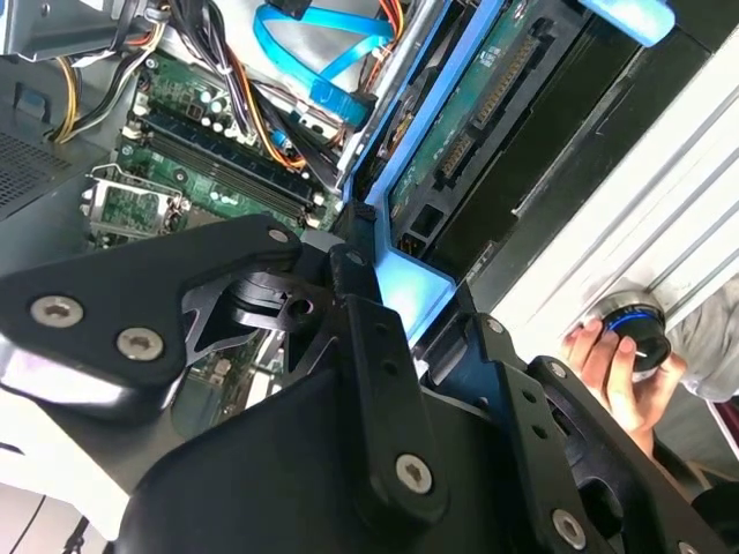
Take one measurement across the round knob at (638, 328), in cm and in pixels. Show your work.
Real size ≈ 7.5 cm
Opposite edges: (612, 293), (662, 361)
Apparent size = √((662 − 612)² + (361 − 293)²) = 84 px
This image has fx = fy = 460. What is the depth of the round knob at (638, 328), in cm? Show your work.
Distance = focal length × real size ÷ apparent size = 460 × 7.5 ÷ 84 = 41.1 cm
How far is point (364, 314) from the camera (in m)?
0.091
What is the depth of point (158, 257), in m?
0.083
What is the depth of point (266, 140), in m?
0.305
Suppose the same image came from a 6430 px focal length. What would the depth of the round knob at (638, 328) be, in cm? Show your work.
Distance = focal length × real size ÷ apparent size = 6430 × 7.5 ÷ 84 = 574.1 cm
